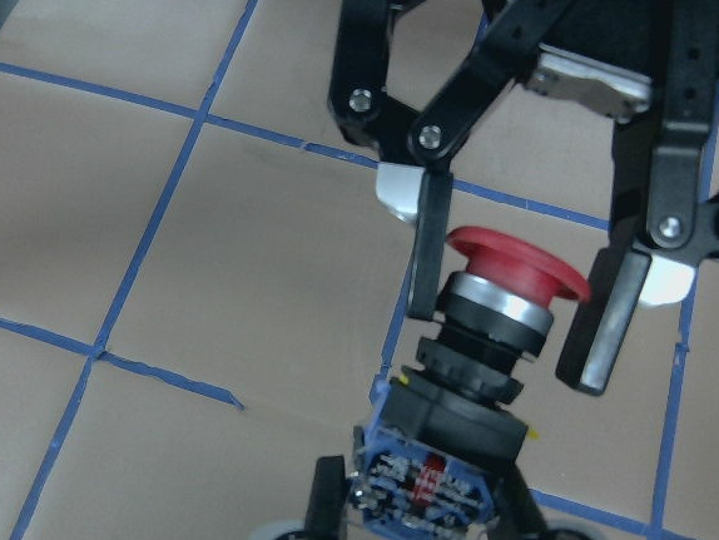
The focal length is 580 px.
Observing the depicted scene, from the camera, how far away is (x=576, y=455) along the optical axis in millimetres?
466

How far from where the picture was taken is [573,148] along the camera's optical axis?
0.555 m

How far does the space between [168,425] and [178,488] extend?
0.051 metres

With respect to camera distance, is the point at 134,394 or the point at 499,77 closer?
the point at 499,77

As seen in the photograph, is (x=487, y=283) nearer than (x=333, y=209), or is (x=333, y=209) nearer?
(x=487, y=283)

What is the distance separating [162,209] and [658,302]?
0.481m

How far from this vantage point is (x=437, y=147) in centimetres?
14.9

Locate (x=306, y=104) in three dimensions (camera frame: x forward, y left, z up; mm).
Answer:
(577, 52, 163)

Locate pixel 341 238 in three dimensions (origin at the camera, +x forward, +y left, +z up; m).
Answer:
(0.531, 0.017, 0.029)

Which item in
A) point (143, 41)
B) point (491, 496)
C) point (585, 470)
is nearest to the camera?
point (491, 496)

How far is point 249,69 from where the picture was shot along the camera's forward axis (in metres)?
0.592

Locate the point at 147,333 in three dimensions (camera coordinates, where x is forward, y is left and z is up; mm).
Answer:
(506, 184, -56)

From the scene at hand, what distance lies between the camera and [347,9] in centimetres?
15.4

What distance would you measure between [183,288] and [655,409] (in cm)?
41.7

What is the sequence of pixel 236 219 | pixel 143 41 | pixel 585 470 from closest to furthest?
pixel 585 470 → pixel 236 219 → pixel 143 41

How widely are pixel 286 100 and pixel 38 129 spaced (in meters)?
0.243

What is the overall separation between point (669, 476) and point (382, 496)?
42.1cm

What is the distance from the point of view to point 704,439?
18.40 inches

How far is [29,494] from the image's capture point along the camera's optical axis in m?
0.466

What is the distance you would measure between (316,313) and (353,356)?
1.98 inches

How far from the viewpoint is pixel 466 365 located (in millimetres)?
137

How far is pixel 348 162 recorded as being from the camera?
0.556m
